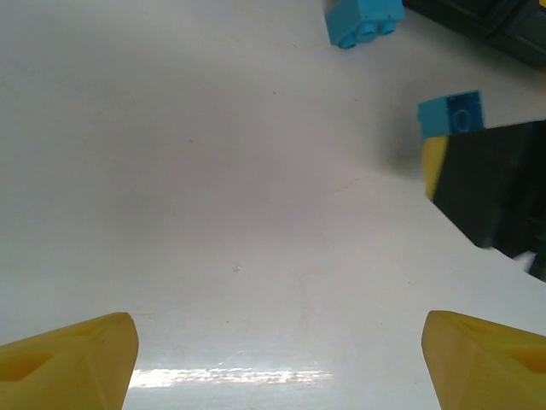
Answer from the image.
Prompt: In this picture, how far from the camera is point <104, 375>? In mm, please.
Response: Around 79 mm.

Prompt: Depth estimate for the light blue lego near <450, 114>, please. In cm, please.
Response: The light blue lego near <450, 114> sits about 18.8 cm away.

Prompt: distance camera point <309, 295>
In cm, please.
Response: Point <309, 295> sits about 20.0 cm away.

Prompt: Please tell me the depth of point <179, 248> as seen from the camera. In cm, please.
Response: I'd estimate 17.3 cm.

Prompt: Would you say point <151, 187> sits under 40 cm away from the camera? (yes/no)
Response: yes

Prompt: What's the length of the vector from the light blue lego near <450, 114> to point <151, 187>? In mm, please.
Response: I get 168 mm.

